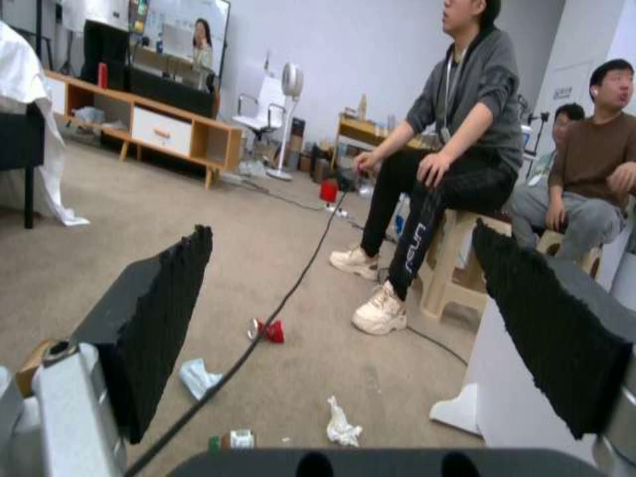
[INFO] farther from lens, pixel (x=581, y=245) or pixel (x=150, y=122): pixel (x=150, y=122)
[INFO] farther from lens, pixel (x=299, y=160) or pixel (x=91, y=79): pixel (x=299, y=160)
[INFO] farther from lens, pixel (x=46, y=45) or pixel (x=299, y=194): pixel (x=46, y=45)
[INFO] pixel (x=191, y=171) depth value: 2.85 m
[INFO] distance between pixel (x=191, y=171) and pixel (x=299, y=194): 1.07 m
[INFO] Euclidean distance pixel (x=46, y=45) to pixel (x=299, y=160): 3.44 m
